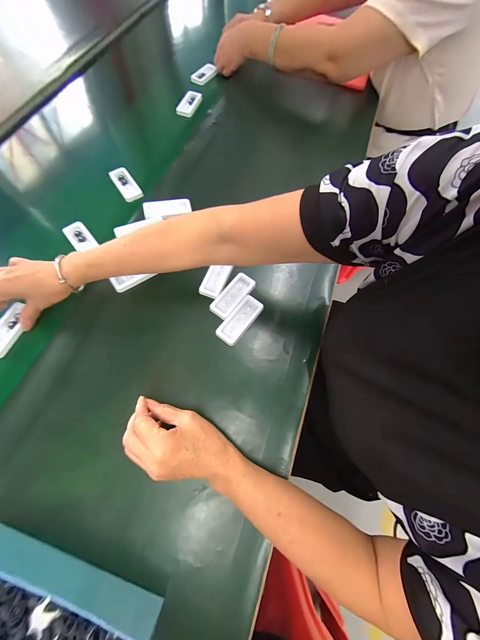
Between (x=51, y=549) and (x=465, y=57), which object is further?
(x=465, y=57)

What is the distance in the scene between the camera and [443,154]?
0.174m

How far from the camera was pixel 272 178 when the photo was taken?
0.770m

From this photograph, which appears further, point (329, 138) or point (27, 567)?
point (329, 138)

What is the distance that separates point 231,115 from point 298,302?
1.840 ft

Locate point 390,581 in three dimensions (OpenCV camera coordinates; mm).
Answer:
(148, 257, 227)

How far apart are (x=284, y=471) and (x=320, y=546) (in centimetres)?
7.6

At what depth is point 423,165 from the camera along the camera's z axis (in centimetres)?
18.0

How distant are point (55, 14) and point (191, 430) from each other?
8.559 ft

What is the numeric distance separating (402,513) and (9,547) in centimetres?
40.2

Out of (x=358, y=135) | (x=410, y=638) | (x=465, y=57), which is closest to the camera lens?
(x=410, y=638)

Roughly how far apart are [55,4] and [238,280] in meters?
2.383

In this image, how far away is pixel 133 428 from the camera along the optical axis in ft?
0.848

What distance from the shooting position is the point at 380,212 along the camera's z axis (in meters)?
0.203

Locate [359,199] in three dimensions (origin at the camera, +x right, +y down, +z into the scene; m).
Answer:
(0.108, -0.109, 0.209)

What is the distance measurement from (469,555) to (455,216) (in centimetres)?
24.3

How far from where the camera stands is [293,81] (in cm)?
59.4

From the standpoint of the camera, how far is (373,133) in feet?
2.220

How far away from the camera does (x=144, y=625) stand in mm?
224

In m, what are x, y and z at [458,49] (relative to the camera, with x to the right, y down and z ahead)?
(0.470, -0.583, 0.498)

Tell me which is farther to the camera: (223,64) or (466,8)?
(223,64)

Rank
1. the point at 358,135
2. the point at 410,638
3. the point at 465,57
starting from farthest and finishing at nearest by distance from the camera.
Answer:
the point at 358,135
the point at 465,57
the point at 410,638

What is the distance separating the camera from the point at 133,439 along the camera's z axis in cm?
25.2
